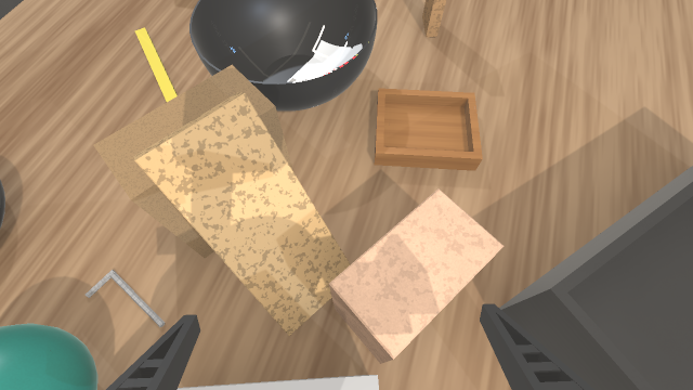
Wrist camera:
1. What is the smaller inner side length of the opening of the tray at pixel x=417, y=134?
1.9 inches
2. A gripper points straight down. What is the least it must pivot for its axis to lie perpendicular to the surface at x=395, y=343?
1 deg
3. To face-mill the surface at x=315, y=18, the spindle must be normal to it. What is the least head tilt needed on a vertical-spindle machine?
50 deg
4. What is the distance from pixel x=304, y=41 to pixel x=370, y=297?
9.2 inches
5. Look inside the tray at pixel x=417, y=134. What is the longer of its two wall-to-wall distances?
2.4 inches
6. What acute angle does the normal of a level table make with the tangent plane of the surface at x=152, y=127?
90 deg
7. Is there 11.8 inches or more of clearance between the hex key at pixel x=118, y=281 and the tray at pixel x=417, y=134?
no
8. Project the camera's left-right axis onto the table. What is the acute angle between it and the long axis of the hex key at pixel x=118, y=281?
38 deg
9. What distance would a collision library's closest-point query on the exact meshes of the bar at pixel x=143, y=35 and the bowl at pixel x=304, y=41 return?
1.6 inches
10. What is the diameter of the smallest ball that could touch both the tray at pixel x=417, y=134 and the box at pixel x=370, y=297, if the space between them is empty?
2.1 inches
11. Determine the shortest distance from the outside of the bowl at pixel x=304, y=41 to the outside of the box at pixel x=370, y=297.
3.9 inches
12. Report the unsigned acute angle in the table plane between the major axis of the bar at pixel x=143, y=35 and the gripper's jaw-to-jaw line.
62 deg
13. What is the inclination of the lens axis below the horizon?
63 deg
